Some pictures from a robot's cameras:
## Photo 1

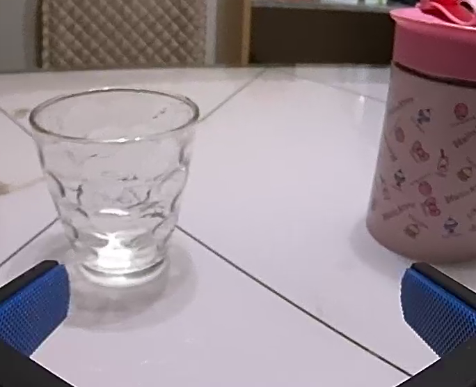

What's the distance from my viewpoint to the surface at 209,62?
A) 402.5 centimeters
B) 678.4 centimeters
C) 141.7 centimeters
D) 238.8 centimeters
C
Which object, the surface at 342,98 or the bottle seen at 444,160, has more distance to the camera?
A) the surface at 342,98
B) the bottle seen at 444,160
A
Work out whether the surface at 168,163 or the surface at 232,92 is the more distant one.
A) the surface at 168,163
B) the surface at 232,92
B
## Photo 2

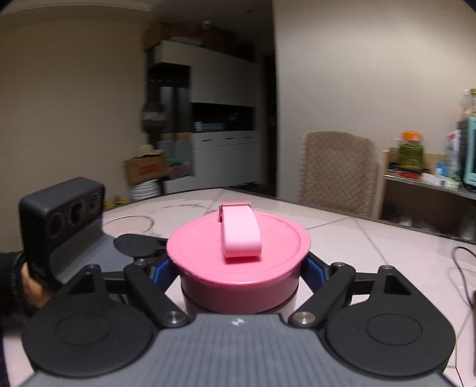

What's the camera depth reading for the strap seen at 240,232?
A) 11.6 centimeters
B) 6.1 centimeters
A
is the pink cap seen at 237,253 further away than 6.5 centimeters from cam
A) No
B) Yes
B
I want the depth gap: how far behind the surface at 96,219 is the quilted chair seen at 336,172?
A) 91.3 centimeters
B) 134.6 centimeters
A
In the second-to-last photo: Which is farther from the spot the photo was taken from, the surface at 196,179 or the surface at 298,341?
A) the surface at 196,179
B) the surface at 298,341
A
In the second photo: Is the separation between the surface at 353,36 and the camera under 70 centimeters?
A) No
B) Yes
A
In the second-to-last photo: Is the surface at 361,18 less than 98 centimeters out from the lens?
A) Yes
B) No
B
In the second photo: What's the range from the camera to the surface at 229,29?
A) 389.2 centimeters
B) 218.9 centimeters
B
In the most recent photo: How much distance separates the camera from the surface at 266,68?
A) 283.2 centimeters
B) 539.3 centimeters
A
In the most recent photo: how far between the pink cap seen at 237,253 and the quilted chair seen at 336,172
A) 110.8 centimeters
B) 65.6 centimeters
A
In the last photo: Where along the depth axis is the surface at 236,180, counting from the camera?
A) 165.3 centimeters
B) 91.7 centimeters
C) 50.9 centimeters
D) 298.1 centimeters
D
